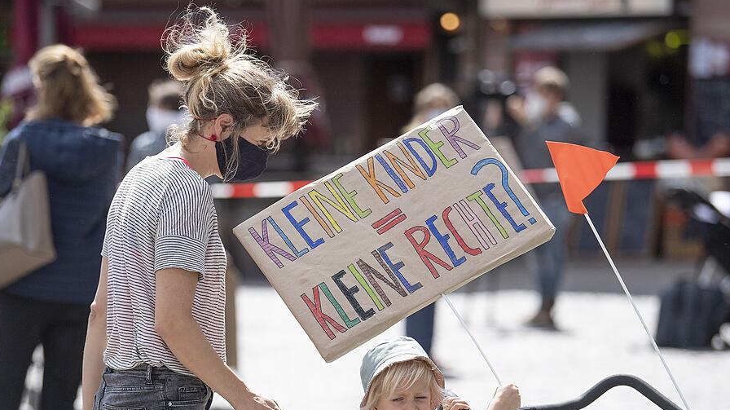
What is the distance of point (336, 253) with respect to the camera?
228 inches

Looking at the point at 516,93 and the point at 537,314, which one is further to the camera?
the point at 516,93

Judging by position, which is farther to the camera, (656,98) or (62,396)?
(656,98)

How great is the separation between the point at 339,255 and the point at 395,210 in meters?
0.21

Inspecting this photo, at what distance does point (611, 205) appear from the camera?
26281mm

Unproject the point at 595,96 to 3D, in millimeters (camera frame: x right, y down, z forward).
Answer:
(3140, -1478, 30593)

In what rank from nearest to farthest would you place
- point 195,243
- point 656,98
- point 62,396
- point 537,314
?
point 195,243
point 62,396
point 537,314
point 656,98

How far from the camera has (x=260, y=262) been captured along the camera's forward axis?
18.8ft

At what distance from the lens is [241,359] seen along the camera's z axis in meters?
14.9

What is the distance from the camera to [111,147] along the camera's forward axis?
9.07 m

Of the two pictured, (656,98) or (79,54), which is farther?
(656,98)

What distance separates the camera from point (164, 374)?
5.30 meters

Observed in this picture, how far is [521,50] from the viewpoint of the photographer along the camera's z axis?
2958 centimetres

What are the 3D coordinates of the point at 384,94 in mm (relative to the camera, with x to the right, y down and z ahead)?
(295, -1692, 34499)

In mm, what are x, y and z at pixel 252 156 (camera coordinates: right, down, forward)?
(-275, -118, 5512)

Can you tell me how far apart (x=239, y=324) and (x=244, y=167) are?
12.4 meters

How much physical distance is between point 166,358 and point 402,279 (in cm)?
83

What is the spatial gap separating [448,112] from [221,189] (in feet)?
43.4

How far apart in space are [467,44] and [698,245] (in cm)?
584

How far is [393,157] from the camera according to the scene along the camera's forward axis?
6.00 m

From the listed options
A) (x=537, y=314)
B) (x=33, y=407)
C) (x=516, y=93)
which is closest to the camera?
(x=33, y=407)

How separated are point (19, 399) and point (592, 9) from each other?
21.5 meters

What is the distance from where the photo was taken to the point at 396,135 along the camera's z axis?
3547 centimetres
